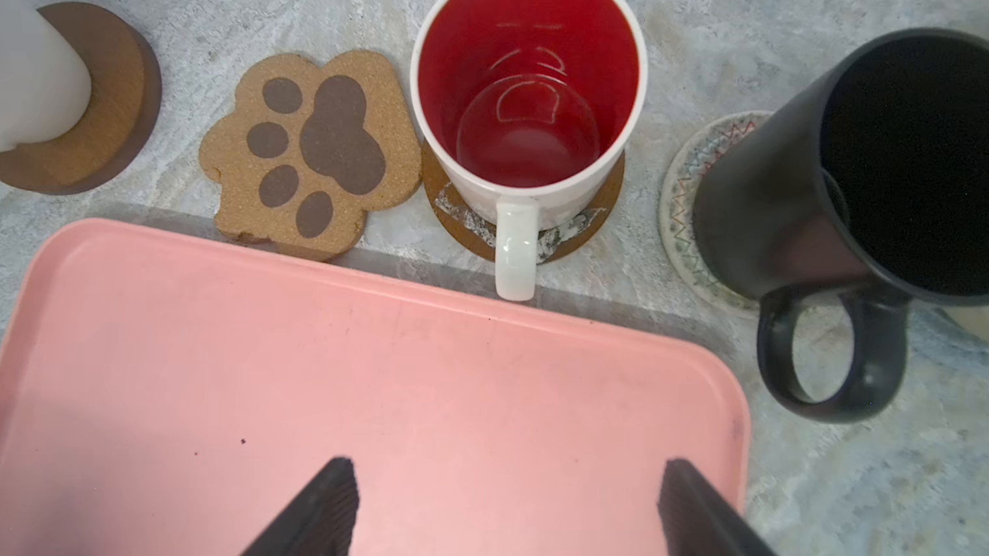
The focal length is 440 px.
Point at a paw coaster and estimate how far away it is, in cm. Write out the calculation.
Pixel: (309, 156)
Edge pixels: (282, 54), (336, 254)
Span in the image = sqrt((336 - 282)^2 + (254 - 54)^2) = 207 px
True span ≈ 12.2 cm
Distance = focal length * true span / span in the image = 440 * 12.2 / 207 = 25.9 cm
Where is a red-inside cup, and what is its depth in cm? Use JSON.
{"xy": [534, 24], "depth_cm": 19.1}
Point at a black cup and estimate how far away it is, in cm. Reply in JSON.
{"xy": [902, 189], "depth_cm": 19.2}
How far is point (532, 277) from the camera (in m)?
0.174
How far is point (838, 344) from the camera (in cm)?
22.9
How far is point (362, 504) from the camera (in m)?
0.226
